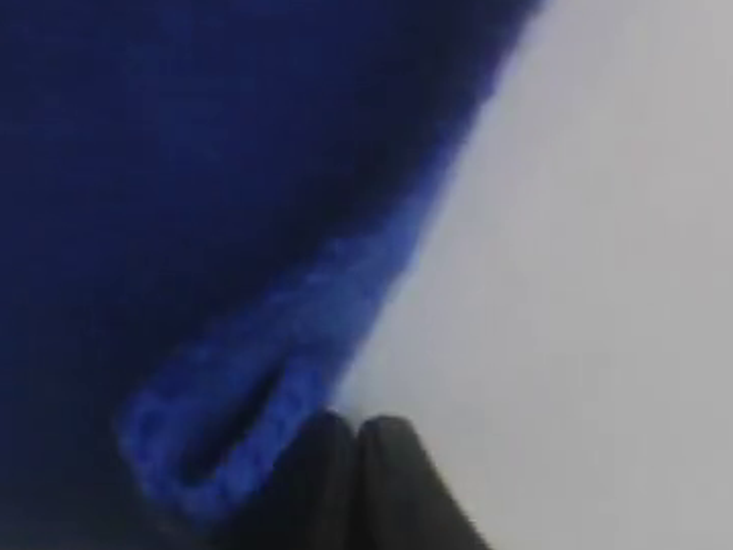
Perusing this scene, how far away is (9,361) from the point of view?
0.419 feet

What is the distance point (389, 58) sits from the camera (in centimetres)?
11.4

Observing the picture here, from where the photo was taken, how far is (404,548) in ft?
0.29

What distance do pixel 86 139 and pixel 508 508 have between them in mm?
75

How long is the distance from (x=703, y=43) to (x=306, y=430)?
0.06 meters

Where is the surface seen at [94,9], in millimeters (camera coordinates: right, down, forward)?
(-31, -30, 111)

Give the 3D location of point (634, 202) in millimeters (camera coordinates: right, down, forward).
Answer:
(31, -9, 118)

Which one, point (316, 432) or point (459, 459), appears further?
point (459, 459)

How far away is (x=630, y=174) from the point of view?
116 mm

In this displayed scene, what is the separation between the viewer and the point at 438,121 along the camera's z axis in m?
0.12

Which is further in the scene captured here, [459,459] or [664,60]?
[459,459]

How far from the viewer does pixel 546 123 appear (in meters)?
0.12

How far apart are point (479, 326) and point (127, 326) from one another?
0.04m

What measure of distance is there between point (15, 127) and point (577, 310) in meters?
0.07

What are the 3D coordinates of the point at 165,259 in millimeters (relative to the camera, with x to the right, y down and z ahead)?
(-25, -2, 123)

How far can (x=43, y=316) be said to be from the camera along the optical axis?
0.13 meters

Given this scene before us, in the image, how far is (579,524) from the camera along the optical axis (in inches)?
5.54

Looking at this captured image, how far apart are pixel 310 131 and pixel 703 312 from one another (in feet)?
0.17

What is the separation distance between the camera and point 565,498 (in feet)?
0.46

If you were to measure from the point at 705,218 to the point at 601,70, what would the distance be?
0.02 m
